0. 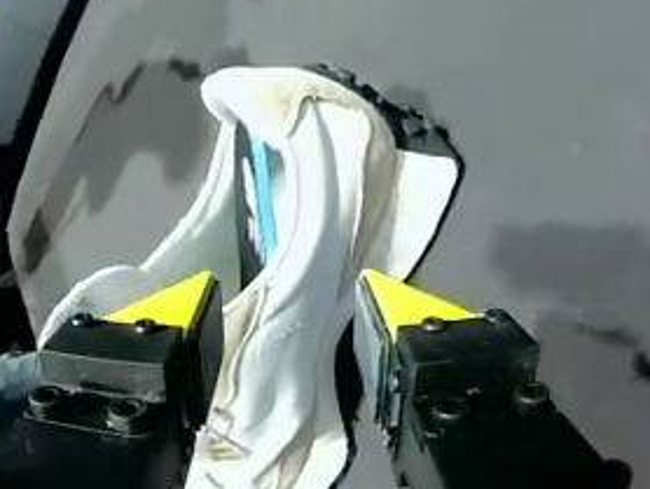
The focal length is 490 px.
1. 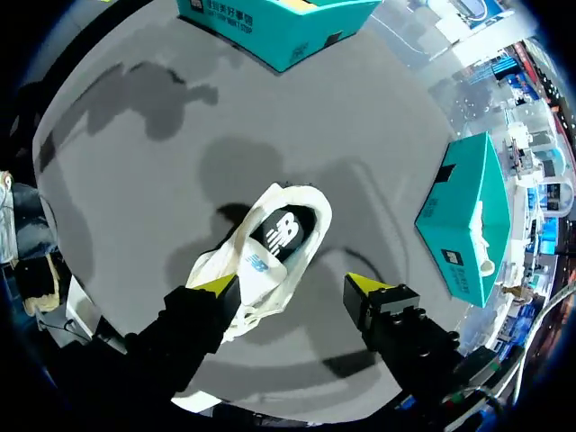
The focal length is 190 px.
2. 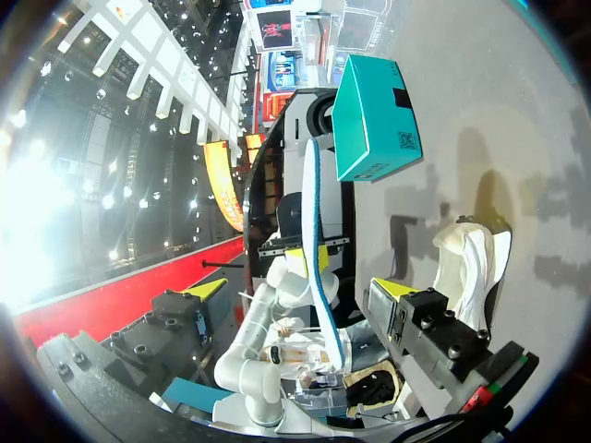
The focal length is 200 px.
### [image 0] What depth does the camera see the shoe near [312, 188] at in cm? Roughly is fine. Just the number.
19

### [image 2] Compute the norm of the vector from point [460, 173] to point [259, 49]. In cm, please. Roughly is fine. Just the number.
807

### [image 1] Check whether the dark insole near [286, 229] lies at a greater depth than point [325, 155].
no

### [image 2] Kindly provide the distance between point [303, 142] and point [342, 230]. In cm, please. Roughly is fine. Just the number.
138

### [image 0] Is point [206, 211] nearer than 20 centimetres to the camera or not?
no

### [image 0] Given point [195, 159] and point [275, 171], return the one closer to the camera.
point [275, 171]

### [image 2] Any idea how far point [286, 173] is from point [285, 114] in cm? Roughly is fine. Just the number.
93

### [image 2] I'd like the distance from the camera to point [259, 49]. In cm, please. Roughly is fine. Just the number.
532

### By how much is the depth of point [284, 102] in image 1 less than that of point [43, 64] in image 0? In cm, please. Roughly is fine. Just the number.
190

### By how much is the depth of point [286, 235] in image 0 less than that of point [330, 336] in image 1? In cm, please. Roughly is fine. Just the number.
11

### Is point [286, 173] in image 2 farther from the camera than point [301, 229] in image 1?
yes

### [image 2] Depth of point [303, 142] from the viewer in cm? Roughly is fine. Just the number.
272

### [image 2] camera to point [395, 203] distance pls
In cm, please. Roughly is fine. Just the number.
54

